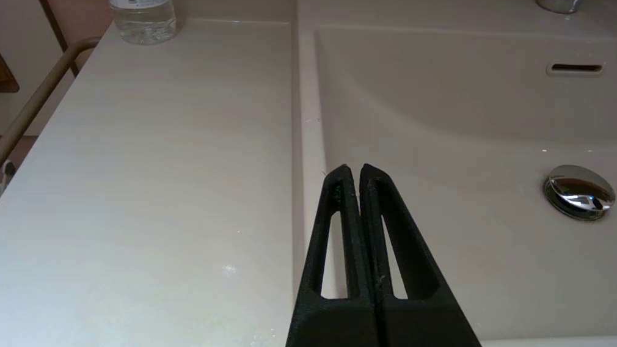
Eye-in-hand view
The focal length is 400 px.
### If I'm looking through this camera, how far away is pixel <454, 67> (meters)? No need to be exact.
0.44

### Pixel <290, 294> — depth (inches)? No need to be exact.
10

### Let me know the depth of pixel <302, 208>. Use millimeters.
240

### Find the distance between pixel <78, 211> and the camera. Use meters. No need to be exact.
0.31

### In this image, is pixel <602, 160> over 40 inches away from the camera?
No

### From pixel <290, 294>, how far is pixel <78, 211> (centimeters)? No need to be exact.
18

